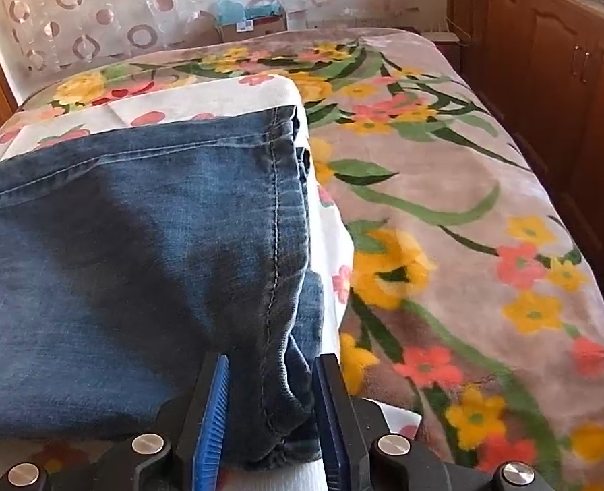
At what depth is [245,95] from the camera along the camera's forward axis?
392 millimetres

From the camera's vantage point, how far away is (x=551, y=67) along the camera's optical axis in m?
1.17

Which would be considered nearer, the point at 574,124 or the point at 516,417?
the point at 516,417

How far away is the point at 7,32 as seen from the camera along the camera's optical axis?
171.5cm

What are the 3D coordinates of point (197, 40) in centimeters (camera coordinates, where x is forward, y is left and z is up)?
(194.2, 52.1, 107.0)

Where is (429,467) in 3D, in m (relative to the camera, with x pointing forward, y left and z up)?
(0.070, -0.025, -0.042)

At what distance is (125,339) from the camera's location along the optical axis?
0.565 ft

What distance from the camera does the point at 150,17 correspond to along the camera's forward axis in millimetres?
1828

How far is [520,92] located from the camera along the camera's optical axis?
1.41 metres

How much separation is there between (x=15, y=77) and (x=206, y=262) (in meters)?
2.60

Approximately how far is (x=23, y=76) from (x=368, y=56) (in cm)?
202.2

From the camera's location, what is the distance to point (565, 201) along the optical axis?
1.25m

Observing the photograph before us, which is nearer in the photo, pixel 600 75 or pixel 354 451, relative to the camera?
pixel 354 451

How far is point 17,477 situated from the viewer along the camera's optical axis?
59mm

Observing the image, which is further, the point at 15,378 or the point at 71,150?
the point at 71,150

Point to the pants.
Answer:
(282,409)

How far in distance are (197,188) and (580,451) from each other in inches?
18.60

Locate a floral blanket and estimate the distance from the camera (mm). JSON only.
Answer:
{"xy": [462, 274], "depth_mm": 552}

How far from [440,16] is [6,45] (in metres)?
2.44
